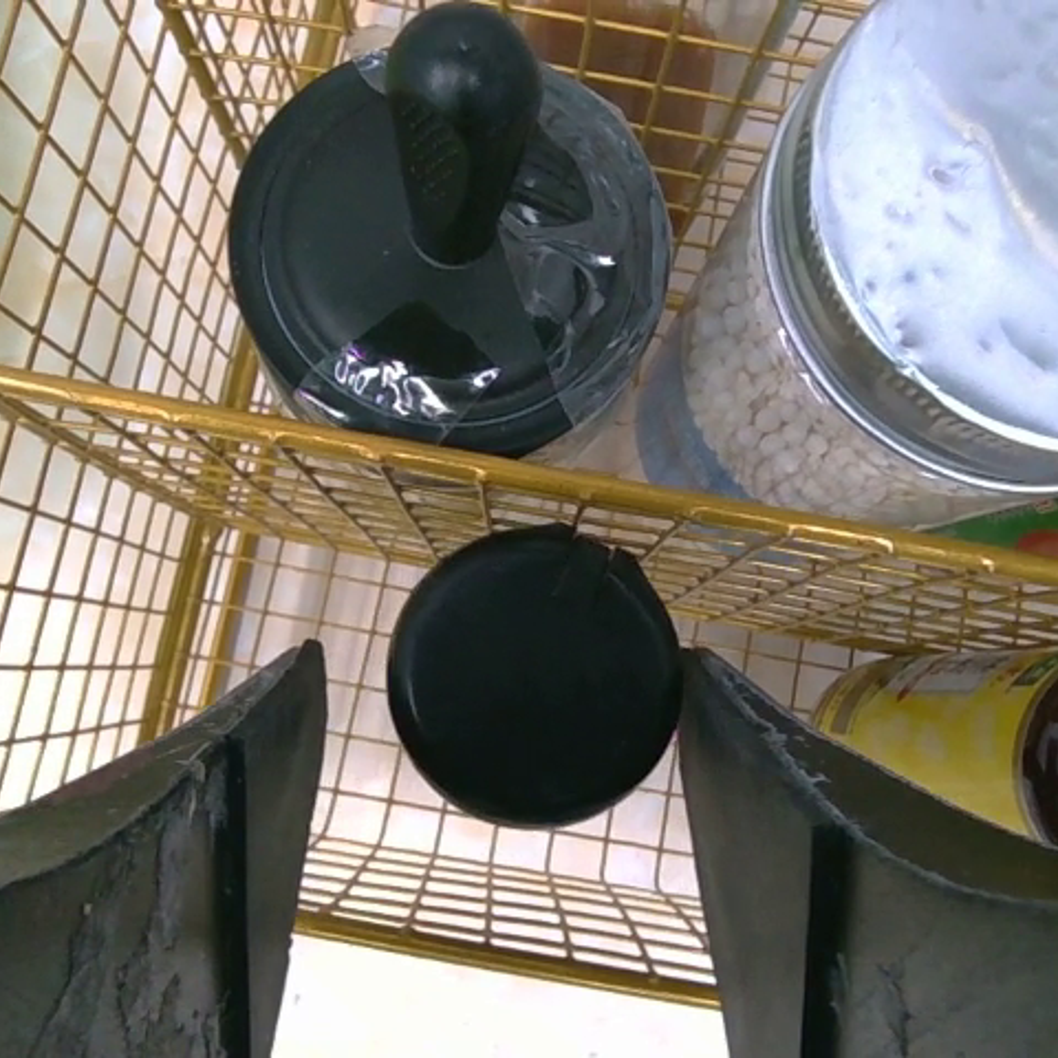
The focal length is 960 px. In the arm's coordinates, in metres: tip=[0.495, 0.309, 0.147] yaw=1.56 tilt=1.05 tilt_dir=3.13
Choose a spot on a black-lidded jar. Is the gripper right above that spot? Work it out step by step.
Black-lidded jar: at (450, 241)
Where the gripper would land: (500, 666)
Error right in the picture ≈ -0.006 m
Error up in the picture ≈ 0.051 m
Picture right, in the arm's axes = (cos(yaw), sin(yaw)) = (cos(1.56), sin(1.56)) = (0.011, 1.000)
Picture up, in the arm's axes = (-sin(yaw), cos(yaw)) = (-1.000, 0.011)
Move = error right · picture right + error up · picture up = -0.006 · (0.011, 1.000) + 0.051 · (-1.000, 0.011) = (-0.051, -0.005) m
Target = tip + move = (0.495, 0.309) + (-0.051, -0.005) = (0.444, 0.304) m
Distance to move = √((-0.051)² + (-0.005)²) = 0.051 m
Lined up (within 0.02 m)? 0.051 ≥ 0.02, so no
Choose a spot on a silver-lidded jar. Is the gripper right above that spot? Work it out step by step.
Silver-lidded jar: at (1021, 281)
Where the gripper would land: (500, 666)
Error right in the picture ≈ 0.052 m
Error up in the picture ≈ 0.035 m
Picture right, in the arm's axes = (cos(yaw), sin(yaw)) = (cos(1.56), sin(1.56)) = (0.011, 1.000)
Picture up, in the arm's axes = (-sin(yaw), cos(yaw)) = (-1.000, 0.011)
Move = error right · picture right + error up · picture up = 0.052 · (0.011, 1.000) + 0.035 · (-1.000, 0.011) = (-0.034, 0.052) m
Target = tip + move = (0.495, 0.309) + (-0.034, 0.052) = (0.461, 0.361) m
Distance to move = √((-0.034)² + 0.052²) = 0.062 m
Lined up (within 0.02 m)? 0.062 ≥ 0.02, so no
